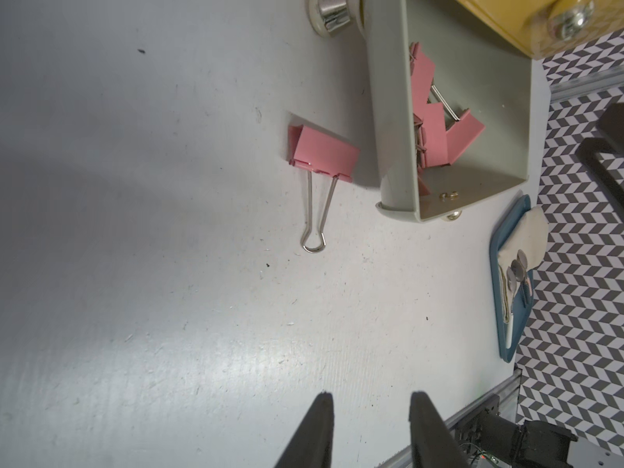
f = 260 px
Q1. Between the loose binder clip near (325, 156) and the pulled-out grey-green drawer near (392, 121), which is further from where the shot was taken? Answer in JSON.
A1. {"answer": "loose binder clip"}

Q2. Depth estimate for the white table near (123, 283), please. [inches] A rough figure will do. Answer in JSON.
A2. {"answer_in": 6}

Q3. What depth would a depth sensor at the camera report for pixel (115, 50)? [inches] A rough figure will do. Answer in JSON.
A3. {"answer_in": 6}

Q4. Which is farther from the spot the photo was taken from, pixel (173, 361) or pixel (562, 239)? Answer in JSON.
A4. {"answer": "pixel (562, 239)"}

